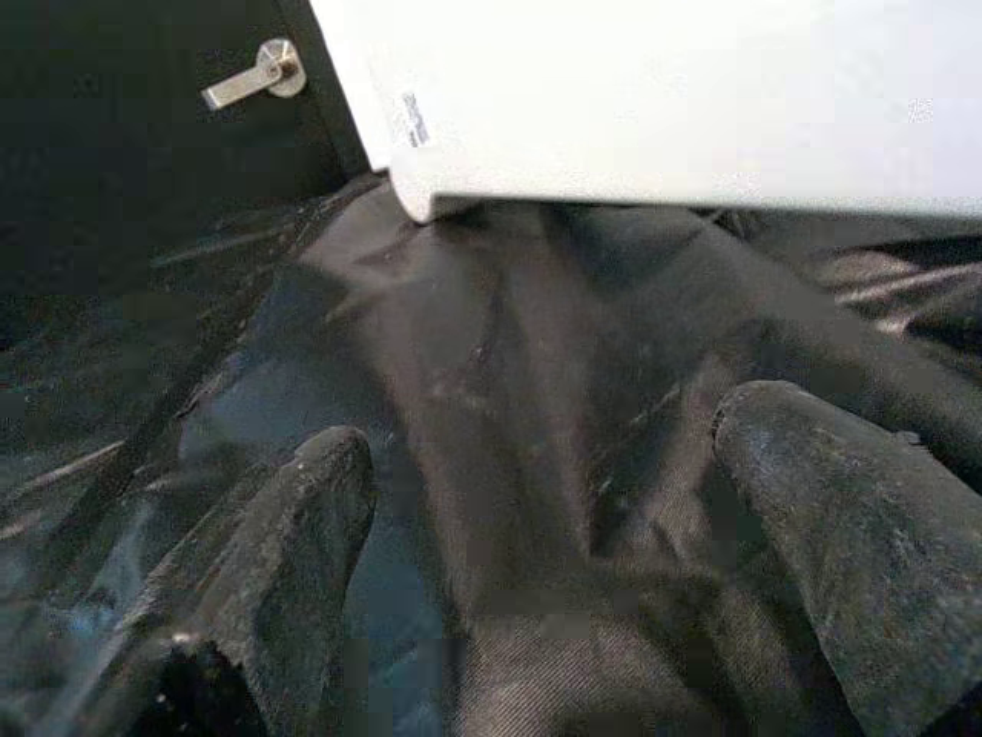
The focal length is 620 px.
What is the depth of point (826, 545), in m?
0.077
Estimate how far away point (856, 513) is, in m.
0.071
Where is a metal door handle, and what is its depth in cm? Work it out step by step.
Location: (253, 76)
Endpoints: (201, 94), (300, 61)
Size in the image = sqrt((300 - 201)**2 + (94 - 61)**2) = 104 px
True size ~ 12.4 cm
Depth = focal length * true size / size in the image = 620 * 12.4 / 104 = 73.9 cm
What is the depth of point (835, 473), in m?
0.075
